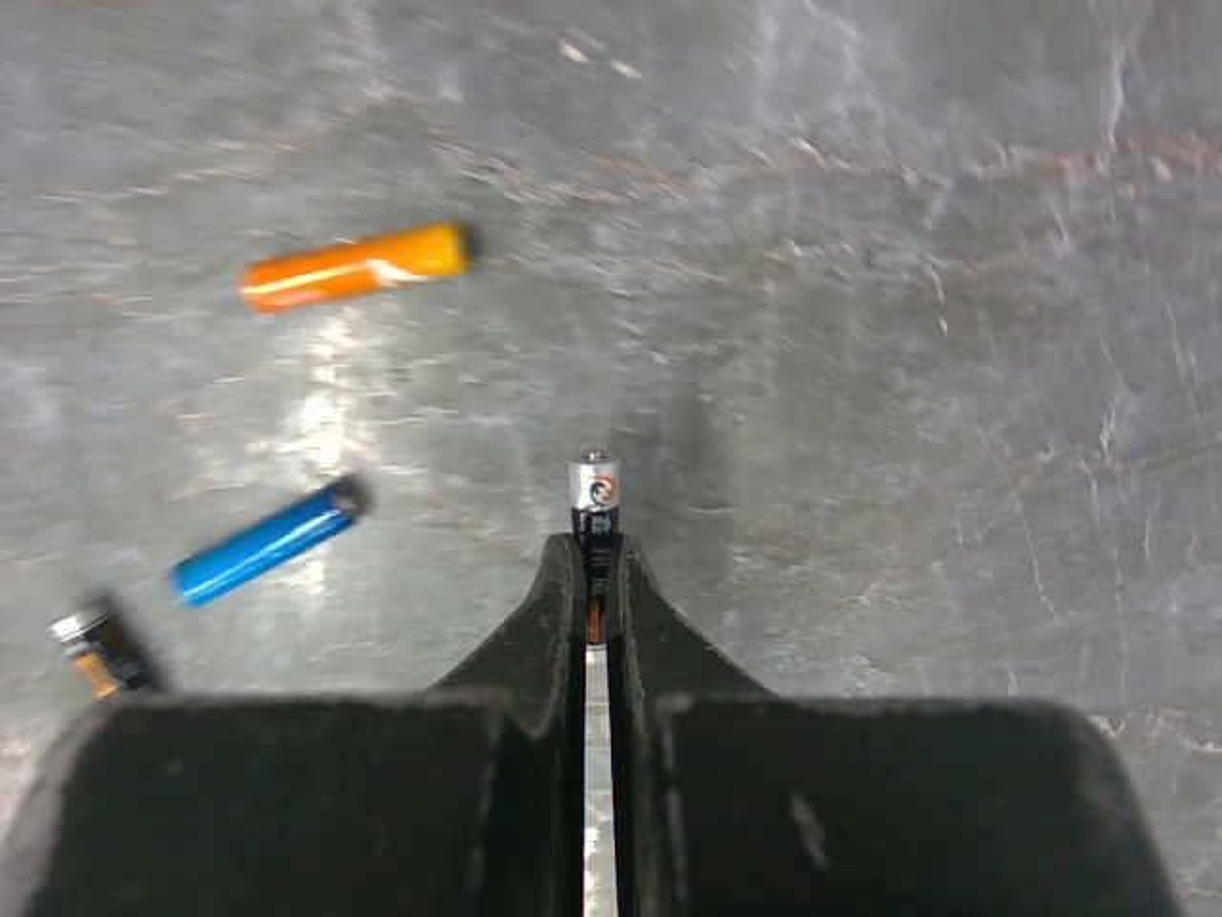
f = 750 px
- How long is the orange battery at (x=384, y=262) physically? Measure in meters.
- 0.045 meters end to end.
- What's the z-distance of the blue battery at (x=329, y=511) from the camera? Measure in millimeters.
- The depth is 156 millimeters.
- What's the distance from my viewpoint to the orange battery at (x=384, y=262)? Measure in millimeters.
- Estimated at 144 millimeters.
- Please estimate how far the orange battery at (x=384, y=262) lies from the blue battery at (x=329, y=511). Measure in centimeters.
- My estimate is 5.3 centimeters.
